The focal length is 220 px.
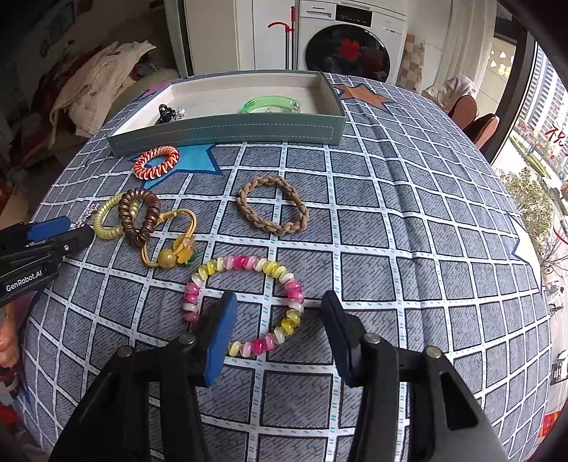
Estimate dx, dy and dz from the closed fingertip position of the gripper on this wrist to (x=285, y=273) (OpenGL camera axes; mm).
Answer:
(4, 18, -4)

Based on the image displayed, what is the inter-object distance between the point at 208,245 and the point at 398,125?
31.2 centimetres

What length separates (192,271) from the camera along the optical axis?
13.8cm

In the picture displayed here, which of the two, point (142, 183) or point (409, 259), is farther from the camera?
point (142, 183)

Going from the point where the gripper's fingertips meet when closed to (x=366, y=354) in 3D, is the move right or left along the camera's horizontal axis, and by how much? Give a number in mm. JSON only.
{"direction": "right", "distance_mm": 32}

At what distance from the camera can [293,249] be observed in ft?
0.48

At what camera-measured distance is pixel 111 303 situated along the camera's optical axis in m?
0.12

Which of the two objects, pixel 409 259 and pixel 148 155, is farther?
pixel 148 155

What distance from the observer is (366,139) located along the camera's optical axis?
22.6 centimetres

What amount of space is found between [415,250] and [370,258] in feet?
0.14

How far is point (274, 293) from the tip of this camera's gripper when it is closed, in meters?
0.007

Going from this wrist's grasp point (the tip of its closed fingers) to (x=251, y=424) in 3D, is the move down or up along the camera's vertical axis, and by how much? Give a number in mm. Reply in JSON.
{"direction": "down", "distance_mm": 62}

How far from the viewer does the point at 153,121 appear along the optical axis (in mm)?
270

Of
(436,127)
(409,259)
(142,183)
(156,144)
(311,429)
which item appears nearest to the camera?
(311,429)

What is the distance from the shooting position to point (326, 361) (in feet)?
0.35

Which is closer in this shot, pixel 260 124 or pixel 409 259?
pixel 409 259

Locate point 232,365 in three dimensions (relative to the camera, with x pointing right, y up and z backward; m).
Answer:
(-0.026, -0.068, -0.107)

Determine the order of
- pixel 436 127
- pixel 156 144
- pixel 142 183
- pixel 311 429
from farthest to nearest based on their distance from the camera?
pixel 436 127, pixel 156 144, pixel 142 183, pixel 311 429

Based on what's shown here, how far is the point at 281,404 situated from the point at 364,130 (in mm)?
292

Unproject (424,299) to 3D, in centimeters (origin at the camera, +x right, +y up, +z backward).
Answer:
(10.2, -3.9, -12.3)

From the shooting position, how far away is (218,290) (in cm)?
13.2

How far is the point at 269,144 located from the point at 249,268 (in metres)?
0.14

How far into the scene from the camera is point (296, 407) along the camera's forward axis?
0.308 ft

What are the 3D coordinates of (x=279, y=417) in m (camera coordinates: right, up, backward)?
(0.001, -0.095, -0.091)

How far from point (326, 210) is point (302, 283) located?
0.06 meters

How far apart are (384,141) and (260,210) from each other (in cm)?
18.2

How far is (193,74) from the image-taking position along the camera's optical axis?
85.0 cm
